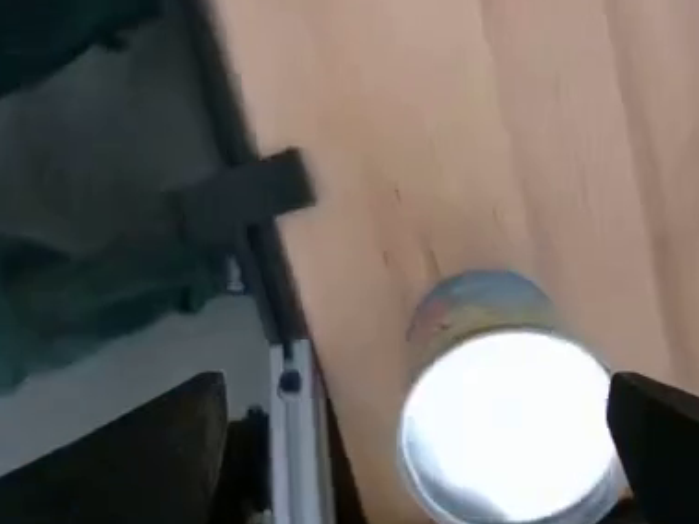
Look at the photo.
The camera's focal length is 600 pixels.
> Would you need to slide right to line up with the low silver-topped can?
Yep.
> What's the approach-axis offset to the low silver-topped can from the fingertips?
41mm.
